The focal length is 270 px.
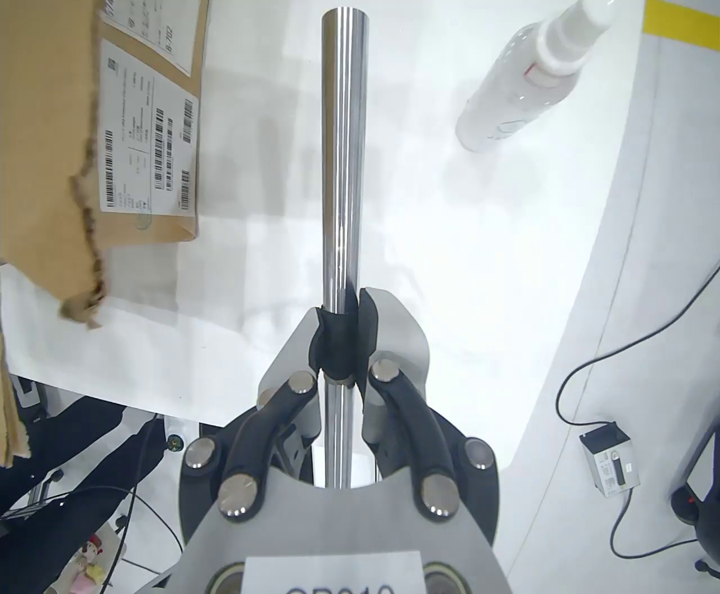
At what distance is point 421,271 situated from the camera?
0.829 feet

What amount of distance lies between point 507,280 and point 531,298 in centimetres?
2.8

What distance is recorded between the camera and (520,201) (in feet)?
0.74

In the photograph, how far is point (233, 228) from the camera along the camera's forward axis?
0.859 feet

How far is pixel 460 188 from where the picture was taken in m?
0.23

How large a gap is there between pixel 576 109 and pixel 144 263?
16.78 inches

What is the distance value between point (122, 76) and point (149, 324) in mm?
245

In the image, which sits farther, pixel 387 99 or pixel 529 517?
pixel 529 517

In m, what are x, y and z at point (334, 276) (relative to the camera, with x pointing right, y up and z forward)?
(-0.009, 0.008, 0.114)

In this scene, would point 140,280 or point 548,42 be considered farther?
point 140,280

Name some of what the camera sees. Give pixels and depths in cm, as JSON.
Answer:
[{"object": "shiny metal rod", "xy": [343, 167], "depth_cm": 10.0}]

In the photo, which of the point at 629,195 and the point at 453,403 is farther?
the point at 629,195

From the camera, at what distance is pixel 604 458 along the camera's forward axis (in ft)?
2.77

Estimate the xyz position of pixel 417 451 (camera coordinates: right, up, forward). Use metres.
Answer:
(0.016, -0.039, 0.068)

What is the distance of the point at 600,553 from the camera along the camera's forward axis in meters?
1.04

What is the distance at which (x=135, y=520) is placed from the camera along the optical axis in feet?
4.18

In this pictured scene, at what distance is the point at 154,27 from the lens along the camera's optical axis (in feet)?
0.53

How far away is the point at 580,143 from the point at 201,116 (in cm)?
32.7
